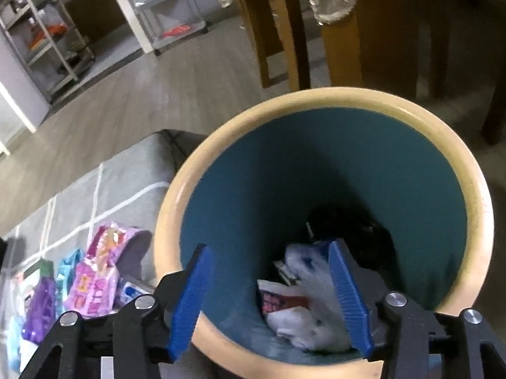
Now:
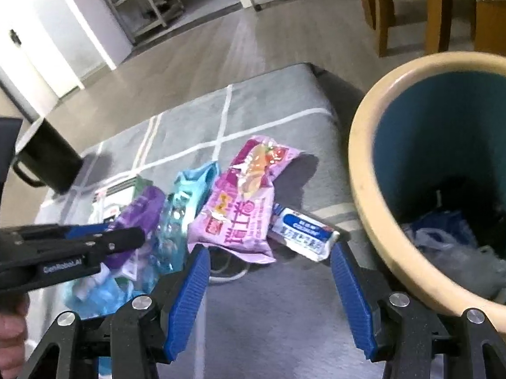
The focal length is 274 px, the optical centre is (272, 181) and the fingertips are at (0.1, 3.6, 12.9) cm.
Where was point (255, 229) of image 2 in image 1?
[105, 302]
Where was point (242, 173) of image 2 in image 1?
[96, 256]
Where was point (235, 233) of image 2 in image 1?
[94, 306]
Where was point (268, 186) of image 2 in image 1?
[111, 266]
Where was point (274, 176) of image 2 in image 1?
[116, 257]
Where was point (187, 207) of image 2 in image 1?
[63, 288]
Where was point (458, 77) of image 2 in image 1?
[281, 121]
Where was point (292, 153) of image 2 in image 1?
[129, 234]
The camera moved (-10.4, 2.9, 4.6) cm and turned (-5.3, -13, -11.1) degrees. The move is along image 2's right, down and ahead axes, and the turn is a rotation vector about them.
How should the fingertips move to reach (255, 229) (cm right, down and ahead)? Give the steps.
In image 1: (105, 302)
Lens distortion: too large to triangulate
Depth by eye ~ 18.2 cm
Right of the camera = (x - centre x) * depth / focal length = (255 - 272) * 18.2 / 274 = -1.1 cm
Down from the camera = (y - centre y) * depth / focal length = (229 - 181) * 18.2 / 274 = 3.2 cm
Offset = (right, down, depth) - fingertips = (-1.1, 3.2, 18.2) - (0.1, 3.6, 12.9) = (-1.2, -0.4, 5.3) cm
Between the fingers? no
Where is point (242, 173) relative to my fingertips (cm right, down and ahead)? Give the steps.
In image 1: (96, 256)
Lens distortion: too large to triangulate
Depth by eye ~ 21.0 cm
Right of the camera = (x - centre x) * depth / focal length = (242 - 272) * 21.0 / 274 = -2.3 cm
Down from the camera = (y - centre y) * depth / focal length = (173 - 181) * 21.0 / 274 = -0.6 cm
Offset = (right, down, depth) - fingertips = (-2.3, -0.6, 21.0) - (0.1, 3.6, 12.9) = (-2.4, -4.2, 8.1) cm
Between the fingers? no
